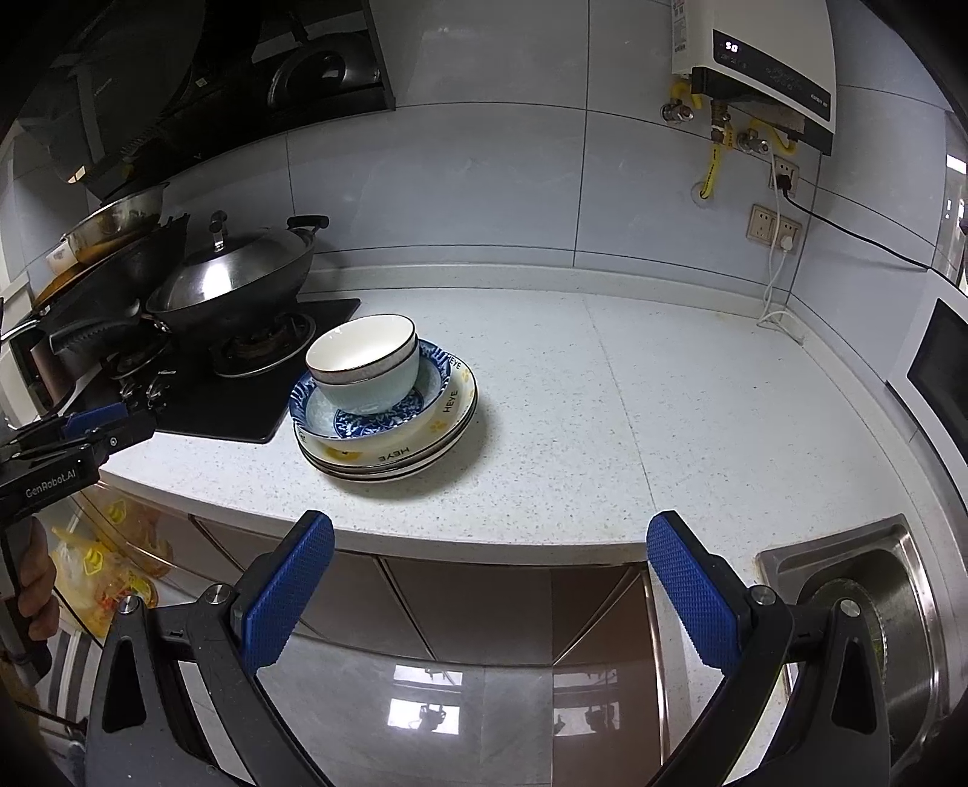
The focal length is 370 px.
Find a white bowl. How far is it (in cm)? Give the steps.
Pixel: (368, 397)
Opposite edges: (328, 399), (418, 373)
Apparent size = sqrt((418 - 328)^2 + (399 - 373)^2) = 94 px
True size: about 9.3 cm
Depth = focal length * true size / apparent size = 370 * 9.3 / 94 = 36.6 cm
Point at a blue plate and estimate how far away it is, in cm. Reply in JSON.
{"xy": [310, 408], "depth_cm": 36.5}
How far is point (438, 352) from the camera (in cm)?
38.7
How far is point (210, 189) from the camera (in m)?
0.57
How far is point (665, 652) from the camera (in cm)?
25.5
